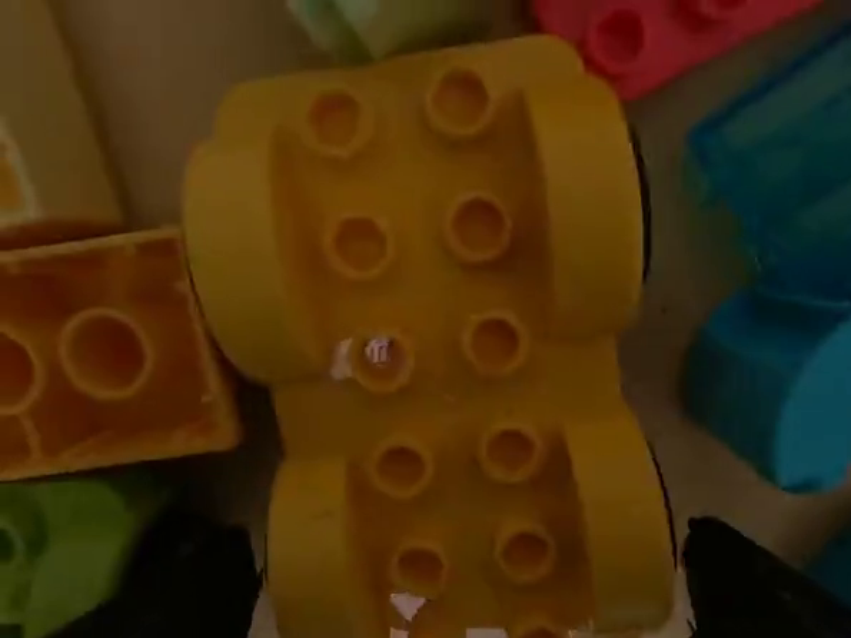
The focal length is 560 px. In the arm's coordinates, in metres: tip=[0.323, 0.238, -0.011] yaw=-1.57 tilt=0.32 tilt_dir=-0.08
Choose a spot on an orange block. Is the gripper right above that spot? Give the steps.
Orange block: pixel (107, 355)
Where the gripper would land: (472, 551)
Error right in the picture ~ -0.054 m
Error up in the picture ~ 0.035 m
Picture right, in the arm's axes = (cos(yaw), sin(yaw)) = (cos(-1.57), sin(-1.57)) = (0.001, -1.000)
Picture up, in the arm's axes = (-sin(yaw), cos(yaw)) = (1.000, 0.001)
Move = error right * picture right + error up * picture up = -0.054 * (0.001, -1.000) + 0.035 * (1.000, 0.001) = (0.035, 0.054) m
Target = tip + move = (0.323, 0.238) + (0.035, 0.054) = (0.358, 0.292) m
Length of the move = sqrt(0.035**2 + 0.054**2) = 0.064 m
Lined up (within 0.02 m)? 0.064 >= 0.02, so no
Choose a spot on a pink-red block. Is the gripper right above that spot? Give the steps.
Pink-red block: pixel (672, 32)
Where the gripper would land: (472, 551)
Error right in the picture ~ 0.029 m
Error up in the picture ~ 0.082 m
Picture right, in the arm's axes = (cos(yaw), sin(yaw)) = (cos(-1.57), sin(-1.57)) = (0.001, -1.000)
Picture up, in the arm's axes = (-sin(yaw), cos(yaw)) = (1.000, 0.001)
Move = error right * picture right + error up * picture up = 0.029 * (0.001, -1.000) + 0.082 * (1.000, 0.001) = (0.082, -0.029) m
Target = tip + move = (0.323, 0.238) + (0.082, -0.029) = (0.405, 0.209) m
Length of the move = sqrt(0.082**2 + (-0.029)**2) = 0.087 m
Lined up (within 0.02 m)? 0.087 >= 0.02, so no
